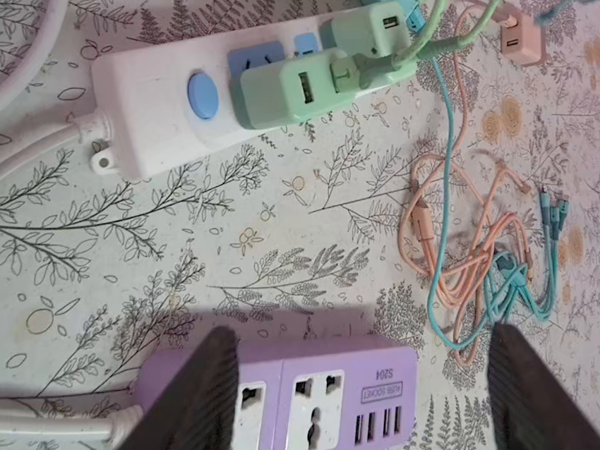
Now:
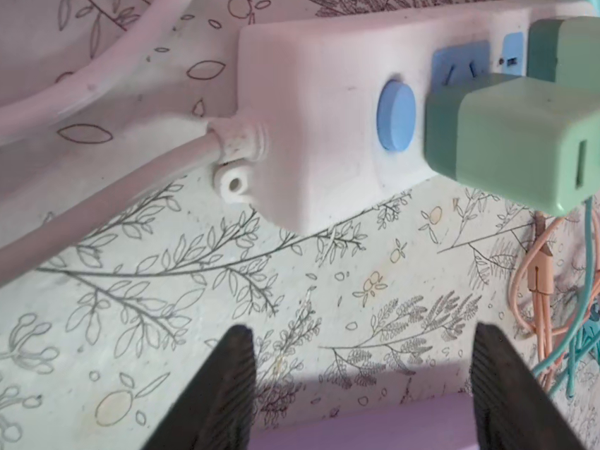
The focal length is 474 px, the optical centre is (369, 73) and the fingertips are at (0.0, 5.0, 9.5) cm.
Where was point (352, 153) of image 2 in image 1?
[169, 120]
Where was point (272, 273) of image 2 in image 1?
[152, 228]
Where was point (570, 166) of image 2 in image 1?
[296, 89]
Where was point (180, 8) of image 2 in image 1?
[42, 57]
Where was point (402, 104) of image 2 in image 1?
[203, 86]
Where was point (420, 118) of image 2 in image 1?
[225, 95]
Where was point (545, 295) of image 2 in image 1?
[429, 240]
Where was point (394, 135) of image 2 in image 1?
[201, 106]
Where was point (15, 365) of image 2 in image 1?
out of view
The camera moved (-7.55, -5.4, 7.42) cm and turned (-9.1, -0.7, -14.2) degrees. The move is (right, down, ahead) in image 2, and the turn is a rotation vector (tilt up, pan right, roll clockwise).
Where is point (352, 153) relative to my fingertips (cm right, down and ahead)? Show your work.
Match in image 1: (169, 120)
Lens distortion: small
Without the rotation = (169, 120) rotated by (9.1, 0.7, 14.2) degrees = (179, -5)
Disparity in x = 179 - 352 = -173 px
Pixels from centre = 179 - 369 = -190 px
Depth = (focal length * move right - pixels from centre * move ahead) / disparity = (474 * (-7.55) - (-190) * 7.42) / (-173) = (-3578.7 - (-1409.8)) / (-173) = -2168.9 / (-173) = 12.5 cm
Right of the camera = (x - centre x) * depth / focal length = (352 - 369) * 12.5 / 474 = -0.4 cm
Down from the camera = (y - centre y) * depth / focal length = (153 - 73) * 12.5 / 474 = 2.1 cm
From the fingertips = (right, down, depth) - fingertips = (-0.4, 2.1, 12.5) - (0.0, 5.0, 9.5) = (-0.4, -2.9, 3.0) cm
Between the fingers? no
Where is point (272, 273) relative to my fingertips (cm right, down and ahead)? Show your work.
Match in image 1: (152, 228)
Lens distortion: small
Without the rotation = (152, 228) rotated by (9.1, 0.7, 14.2) degrees = (144, 94)
Disparity in y = 94 - 273 = -179 px
Pixels from centre = 94 - 73 = 21 px
Depth = (focal length * move down - pixels from centre * move ahead) / disparity = (474 * (-5.4) - 21 * 7.42) / (-179) = (-2559.6 - 155.82) / (-179) = -2715.42 / (-179) = 15.2 cm
Right of the camera ≈ -3.1 cm
Down from the camera ≈ 6.0 cm
From the fingertips = (right, down, depth) - fingertips = (-3.1, 6.0, 15.2) - (0.0, 5.0, 9.5) = (-3.1, 1.0, 5.7) cm
Between the fingers? no
